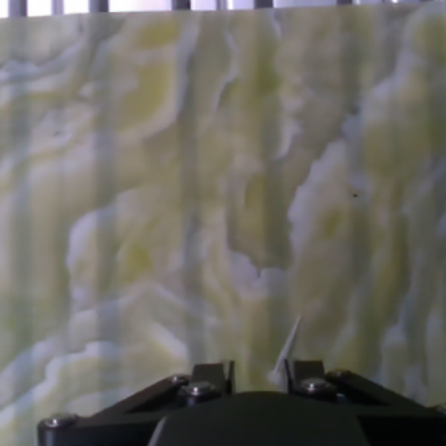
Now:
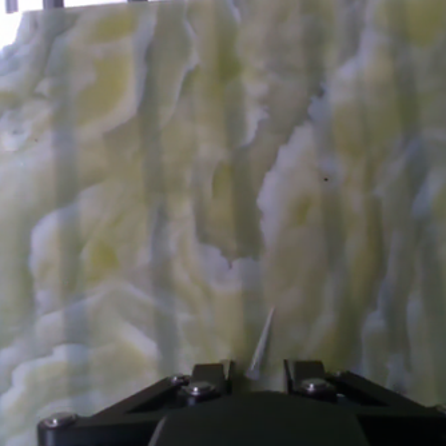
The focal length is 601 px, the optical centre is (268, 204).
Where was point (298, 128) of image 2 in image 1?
[331, 145]
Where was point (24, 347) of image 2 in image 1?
[58, 342]
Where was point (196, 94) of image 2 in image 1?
[234, 105]
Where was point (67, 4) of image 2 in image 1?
[112, 9]
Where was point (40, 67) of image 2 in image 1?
[84, 70]
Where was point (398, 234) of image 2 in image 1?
[423, 252]
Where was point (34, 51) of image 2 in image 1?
[78, 54]
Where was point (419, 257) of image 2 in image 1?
[442, 275]
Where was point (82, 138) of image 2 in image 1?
[121, 142]
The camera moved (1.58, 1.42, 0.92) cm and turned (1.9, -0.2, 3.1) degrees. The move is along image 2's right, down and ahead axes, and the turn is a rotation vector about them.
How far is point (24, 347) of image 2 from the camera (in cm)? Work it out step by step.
Match in image 1: (58, 342)
Lens distortion: small
With the camera's turn undone = (58, 342) rotated by (-1.9, 0.2, -3.1) degrees = (67, 374)
Parallax in x = 67 - 24 = 43 px
Pixels from centre = 67 - 268 = -201 px
Depth = (focal length · move right - pixels from centre · move ahead) / parallax = (601 · 1.58 - (-201) · 0.92) / 43 = (949.58 - (-184.92)) / 43 = 1134.5 / 43 = 26.4 cm
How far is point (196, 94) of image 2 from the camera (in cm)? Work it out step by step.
Match in image 1: (234, 105)
Lens distortion: small
With the camera's turn undone = (234, 105) rotated by (-1.9, 0.2, -3.1) degrees = (232, 127)
Parallax in x = 232 - 196 = 36 px
Pixels from centre = 232 - 268 = -36 px
Depth = (focal length · move right - pixels from centre · move ahead) / parallax = (601 · 1.58 - (-36) · 0.92) / 36 = (949.58 - (-33.12)) / 36 = 982.7 / 36 = 27.3 cm
